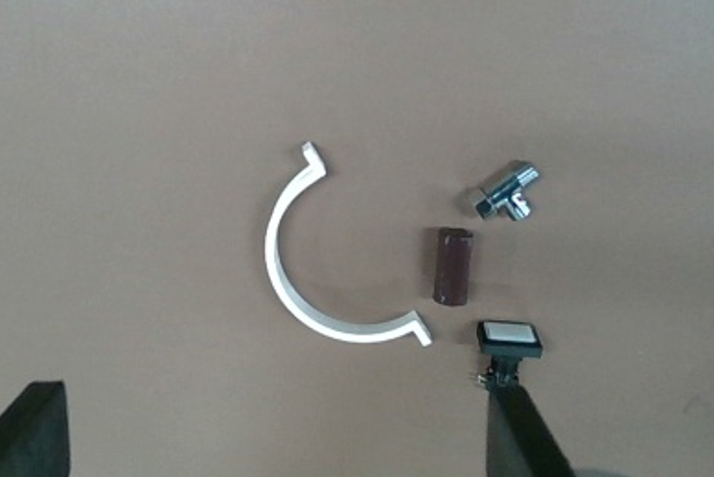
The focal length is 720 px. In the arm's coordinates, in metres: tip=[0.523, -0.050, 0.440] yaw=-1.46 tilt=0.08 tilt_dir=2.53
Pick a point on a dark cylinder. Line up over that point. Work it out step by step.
Dark cylinder: at (453, 256)
Going straight down, the gripper lands at: (337, 152)
Error right in the picture: about 0.096 m
Error up in the picture: about -0.086 m
Picture right, in the arm's axes = (cos(yaw), sin(yaw)) = (cos(-1.46), sin(-1.46)) = (0.111, -0.994)
Picture up, in the arm's axes = (-sin(yaw), cos(yaw)) = (0.994, 0.111)
Move = error right * picture right + error up * picture up = 0.096 * (0.111, -0.994) + (-0.086) * (0.994, 0.111) = (-0.075, -0.105) m
New position = tip + move = (0.523, -0.050) + (-0.075, -0.105) = (0.448, -0.155) m
Distance to move = sqrt((-0.075)^2 + (-0.105)^2) = 0.129 m
Lined up before moving (within 0.02 m)? 0.129 >= 0.02, so no
